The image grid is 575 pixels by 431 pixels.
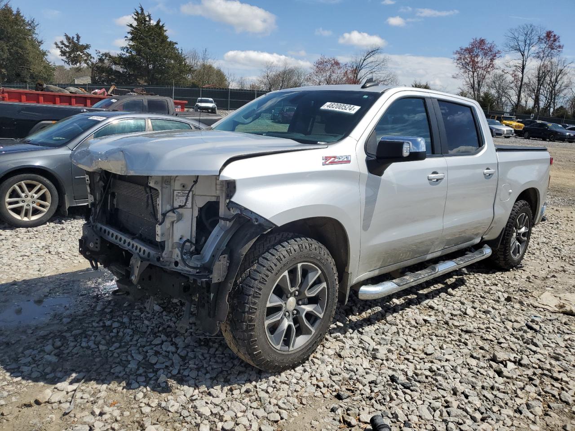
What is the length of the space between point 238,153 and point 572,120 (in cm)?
6196

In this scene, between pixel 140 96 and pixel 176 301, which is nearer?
pixel 176 301

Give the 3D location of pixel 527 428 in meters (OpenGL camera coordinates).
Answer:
(1.48, -1.31, -2.82)

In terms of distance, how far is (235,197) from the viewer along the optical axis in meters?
2.68

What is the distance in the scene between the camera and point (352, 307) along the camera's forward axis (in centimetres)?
435

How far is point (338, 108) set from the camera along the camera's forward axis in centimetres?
378

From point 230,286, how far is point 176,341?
1.09m

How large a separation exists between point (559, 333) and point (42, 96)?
13.5 m

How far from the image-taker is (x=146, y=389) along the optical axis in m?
2.95

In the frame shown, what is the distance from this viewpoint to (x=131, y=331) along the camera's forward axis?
12.0ft

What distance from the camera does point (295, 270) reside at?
10.2 feet

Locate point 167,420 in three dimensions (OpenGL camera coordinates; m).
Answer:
(-0.70, -1.20, -2.68)

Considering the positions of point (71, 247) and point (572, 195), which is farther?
point (572, 195)

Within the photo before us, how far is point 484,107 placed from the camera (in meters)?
53.8

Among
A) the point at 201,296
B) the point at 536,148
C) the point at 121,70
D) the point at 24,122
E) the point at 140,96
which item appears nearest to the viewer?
the point at 201,296

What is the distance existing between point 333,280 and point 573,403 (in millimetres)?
1805

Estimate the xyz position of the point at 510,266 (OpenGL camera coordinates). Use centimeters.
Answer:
(276, -64, -566)

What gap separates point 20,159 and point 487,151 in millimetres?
6006

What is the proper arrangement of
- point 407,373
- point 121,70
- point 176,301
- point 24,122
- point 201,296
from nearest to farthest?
point 201,296 → point 407,373 → point 176,301 → point 24,122 → point 121,70

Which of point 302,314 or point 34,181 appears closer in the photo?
point 302,314

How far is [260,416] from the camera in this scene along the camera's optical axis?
109 inches

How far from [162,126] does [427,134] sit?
4.93 m

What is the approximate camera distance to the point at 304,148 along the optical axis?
10.3 ft
